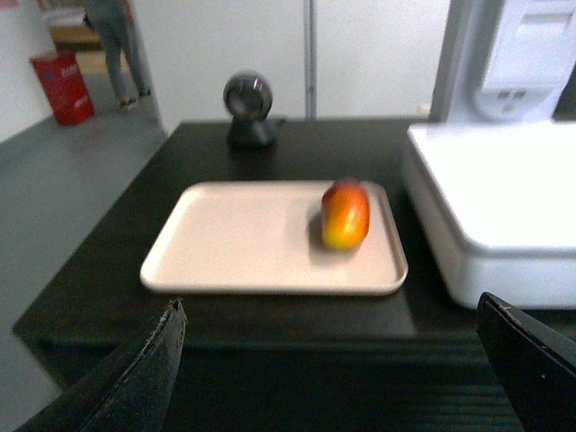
From the wrist camera, does the mango show up left or right of the gripper?
Hmm, right.
Looking down the gripper's axis, how far ahead of the tips is the mango?
About 298 millimeters along the axis.
